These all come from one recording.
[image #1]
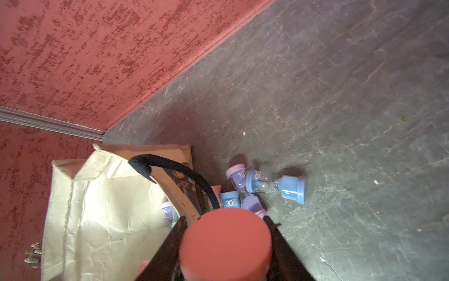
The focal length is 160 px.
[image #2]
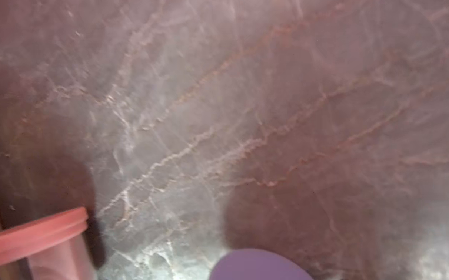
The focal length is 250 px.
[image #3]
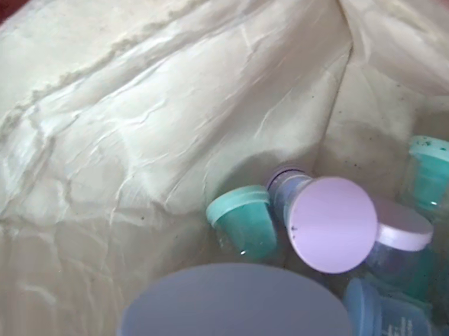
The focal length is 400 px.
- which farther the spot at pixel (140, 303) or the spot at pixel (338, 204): The spot at pixel (338, 204).
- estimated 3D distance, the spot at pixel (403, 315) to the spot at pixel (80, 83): 189 millimeters.
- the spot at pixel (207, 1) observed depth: 116 millimeters.
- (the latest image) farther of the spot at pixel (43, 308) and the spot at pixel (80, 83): The spot at pixel (43, 308).
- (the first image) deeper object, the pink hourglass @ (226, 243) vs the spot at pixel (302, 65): The spot at pixel (302, 65).
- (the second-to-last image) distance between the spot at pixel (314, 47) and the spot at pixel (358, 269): 80 millimeters.
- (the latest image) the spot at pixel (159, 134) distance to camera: 180 millimeters.
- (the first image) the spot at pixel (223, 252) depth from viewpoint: 67 millimeters.
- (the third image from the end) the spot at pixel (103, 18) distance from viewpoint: 379 millimeters.
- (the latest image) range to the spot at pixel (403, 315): 212 millimeters.
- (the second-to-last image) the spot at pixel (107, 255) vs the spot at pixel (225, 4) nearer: The spot at pixel (225, 4).
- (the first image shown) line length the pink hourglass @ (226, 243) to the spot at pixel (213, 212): 18 millimeters.
